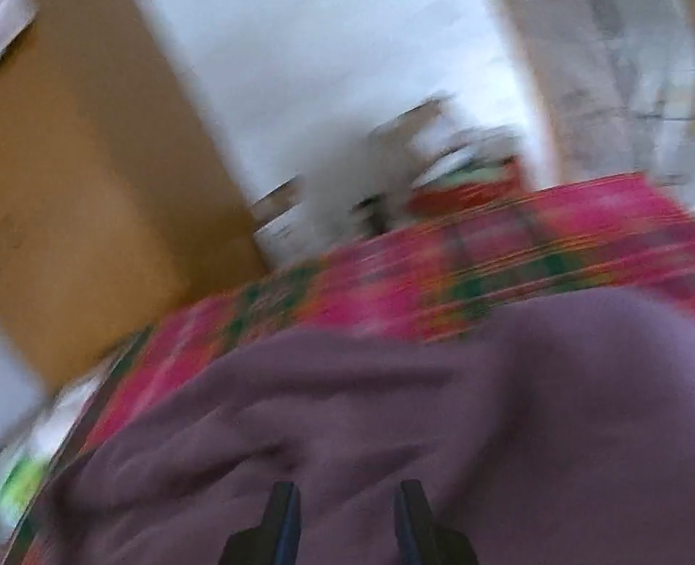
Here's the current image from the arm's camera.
[request] Please tell me the depth of point <288, 88> as seen from the camera. Use a full sentence.
[reply] In camera coordinates, point <288, 88> has a depth of 131.6 cm.
[request] Camera-to-point <550, 161> range? Use a full sentence.
[reply] Along the camera's viewing axis, point <550, 161> is 128.8 cm out.
[request] what is distance of point <213, 35> to the camera
Use a full sentence.
[reply] Seen from the camera, point <213, 35> lies at a depth of 123.9 cm.
